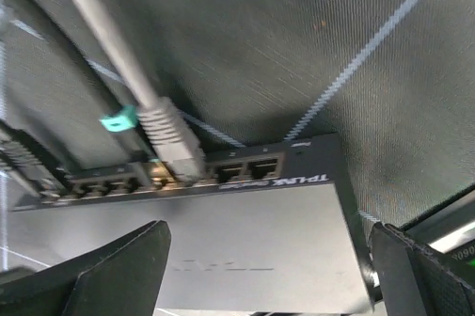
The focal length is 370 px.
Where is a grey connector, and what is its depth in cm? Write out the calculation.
Location: (173, 138)
Opposite edges: (156, 153), (190, 129)
Size in pixels = sqrt((190 - 156)**2 + (153 - 129)**2) = 42 px
True size ~ 1.6 cm
Depth = focal length * true size / size in pixels = 370 * 1.6 / 42 = 14.1 cm
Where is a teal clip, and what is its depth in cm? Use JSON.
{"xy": [115, 119], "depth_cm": 13.0}
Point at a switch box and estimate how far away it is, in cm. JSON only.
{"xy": [228, 237], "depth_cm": 15.5}
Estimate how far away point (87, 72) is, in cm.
12.4
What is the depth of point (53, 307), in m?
0.07
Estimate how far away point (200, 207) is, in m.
0.14
